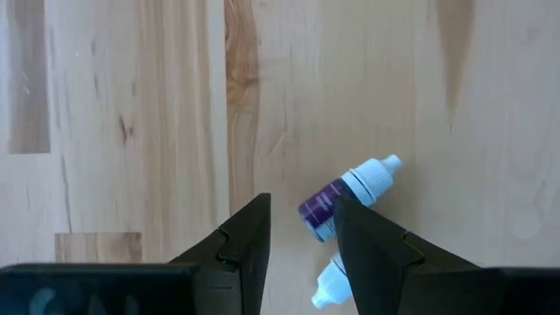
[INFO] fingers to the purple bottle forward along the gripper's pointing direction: 10 mm
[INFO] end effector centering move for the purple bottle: 24 mm right, 7 mm up
